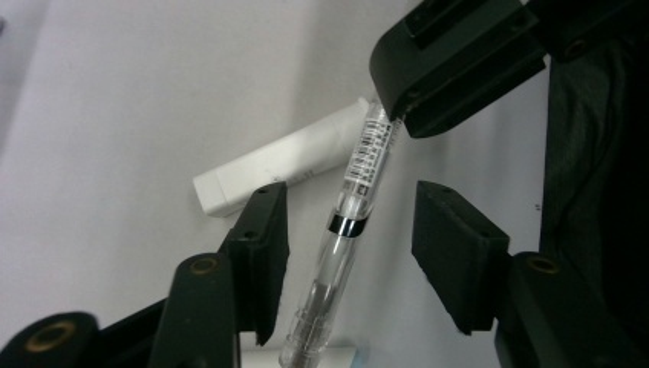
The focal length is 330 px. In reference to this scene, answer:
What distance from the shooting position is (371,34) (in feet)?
0.601

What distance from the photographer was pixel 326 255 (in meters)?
0.102

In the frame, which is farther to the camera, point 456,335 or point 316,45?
point 316,45

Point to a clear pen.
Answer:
(345, 223)

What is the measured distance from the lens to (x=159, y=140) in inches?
7.07

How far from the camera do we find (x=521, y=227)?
0.519 ft

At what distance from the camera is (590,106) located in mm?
243

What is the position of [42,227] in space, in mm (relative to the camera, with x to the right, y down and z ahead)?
(-150, 23, 175)

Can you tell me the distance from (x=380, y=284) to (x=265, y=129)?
0.098m

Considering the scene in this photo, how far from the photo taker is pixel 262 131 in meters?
0.176

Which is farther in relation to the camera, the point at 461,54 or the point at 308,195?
the point at 308,195

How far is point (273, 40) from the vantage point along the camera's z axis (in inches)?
7.35

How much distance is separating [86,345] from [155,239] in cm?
12.9

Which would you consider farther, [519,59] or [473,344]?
[473,344]

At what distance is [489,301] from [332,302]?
47 mm

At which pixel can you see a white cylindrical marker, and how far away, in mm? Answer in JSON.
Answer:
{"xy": [276, 161], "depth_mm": 151}

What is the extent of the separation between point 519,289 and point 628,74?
0.272 metres

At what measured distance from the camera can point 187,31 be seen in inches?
7.55

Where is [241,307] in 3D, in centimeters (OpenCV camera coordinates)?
(-1.8, 2.7, 7.2)
